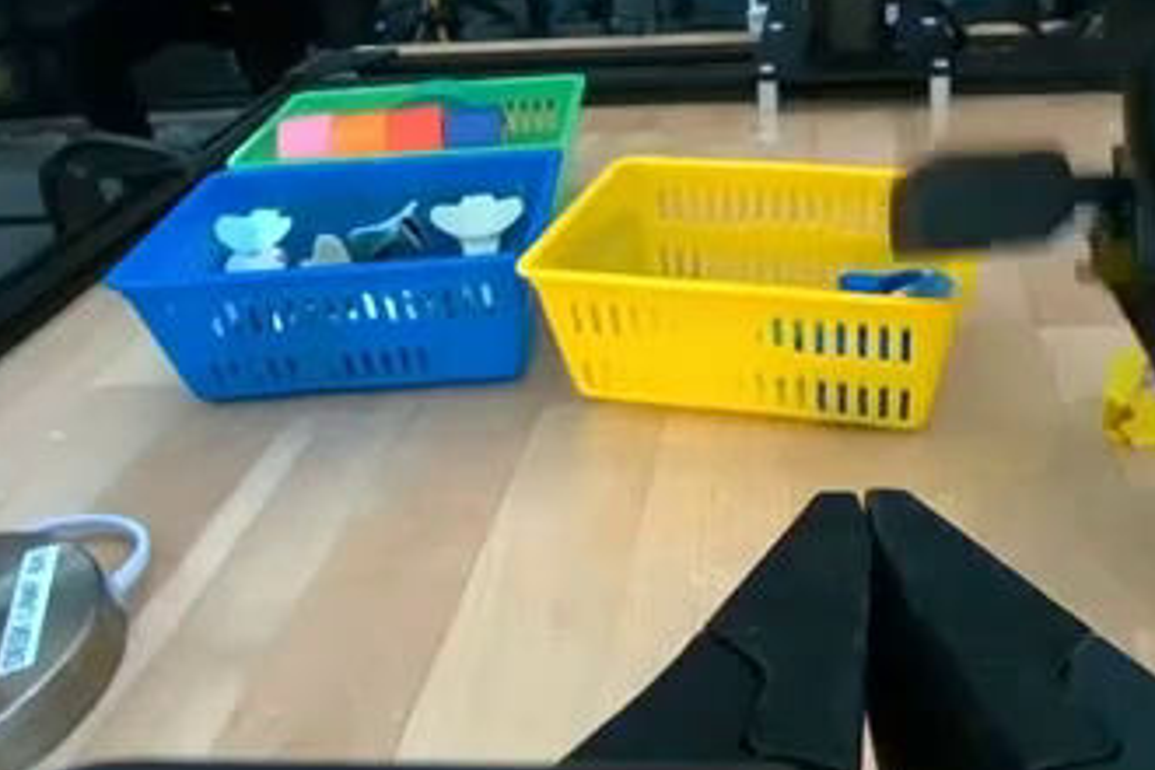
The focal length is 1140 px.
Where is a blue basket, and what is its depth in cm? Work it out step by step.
Location: (425, 320)
Edges: (121, 292), (512, 264)
Apparent size = sqrt((512 - 121)^2 + (292 - 264)^2) = 392 px
Physical size ≈ 13.6 cm
Depth = focal length * physical size / apparent size = 1140 * 13.6 / 392 = 39.6 cm
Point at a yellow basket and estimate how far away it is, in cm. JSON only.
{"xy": [764, 239], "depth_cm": 47.7}
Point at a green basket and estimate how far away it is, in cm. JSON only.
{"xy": [516, 99], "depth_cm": 58.4}
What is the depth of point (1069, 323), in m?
0.445
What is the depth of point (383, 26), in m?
2.257
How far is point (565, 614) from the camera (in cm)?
31.4
